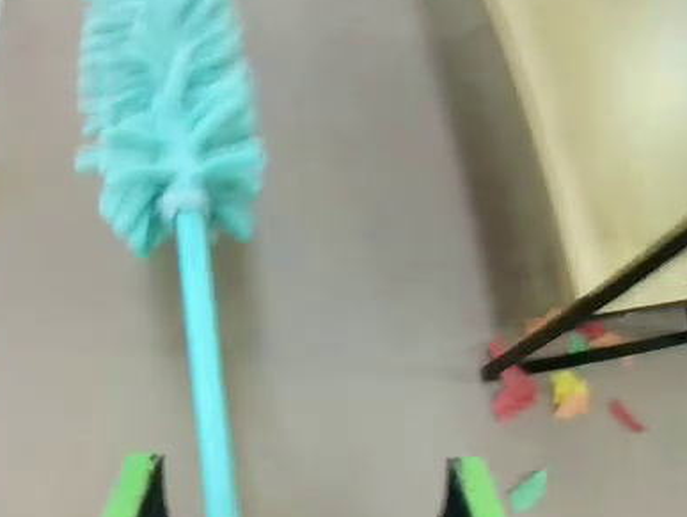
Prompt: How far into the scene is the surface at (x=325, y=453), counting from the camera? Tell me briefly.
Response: About 44.6 centimeters from the camera.

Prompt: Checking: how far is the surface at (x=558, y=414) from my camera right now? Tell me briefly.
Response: 47.2 centimeters from the camera.

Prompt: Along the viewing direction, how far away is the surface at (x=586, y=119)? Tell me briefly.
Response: Somewhere near 37.0 centimeters.

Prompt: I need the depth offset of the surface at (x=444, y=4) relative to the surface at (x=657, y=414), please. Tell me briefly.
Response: by 11.6 centimeters

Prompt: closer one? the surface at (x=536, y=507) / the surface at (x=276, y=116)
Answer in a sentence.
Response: I'd say the surface at (x=536, y=507).

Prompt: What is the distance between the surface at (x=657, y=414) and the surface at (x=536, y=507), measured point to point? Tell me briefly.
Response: 13.4 centimeters or so.

